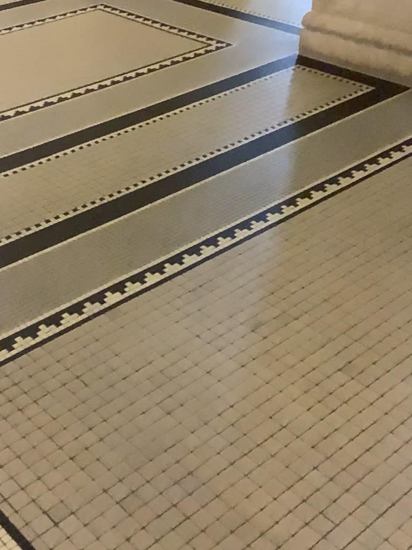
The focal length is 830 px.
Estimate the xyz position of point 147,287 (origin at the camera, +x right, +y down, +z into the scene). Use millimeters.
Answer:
(-179, 37, 2537)

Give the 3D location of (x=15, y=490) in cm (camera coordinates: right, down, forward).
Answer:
(-43, 48, 187)

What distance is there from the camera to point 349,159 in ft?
10.8

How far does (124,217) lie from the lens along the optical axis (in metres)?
2.90

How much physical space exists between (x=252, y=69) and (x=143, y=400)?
249cm

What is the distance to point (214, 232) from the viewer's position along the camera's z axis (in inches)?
110

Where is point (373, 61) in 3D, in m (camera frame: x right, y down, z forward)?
(0.82, -1.04, 4.02)

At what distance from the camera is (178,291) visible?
8.27ft

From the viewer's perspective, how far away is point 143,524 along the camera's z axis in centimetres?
180

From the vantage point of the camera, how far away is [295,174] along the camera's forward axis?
10.4 feet

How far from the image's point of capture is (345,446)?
199 cm

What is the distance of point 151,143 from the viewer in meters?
3.43

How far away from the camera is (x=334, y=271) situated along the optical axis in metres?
2.61

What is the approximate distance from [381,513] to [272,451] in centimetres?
28
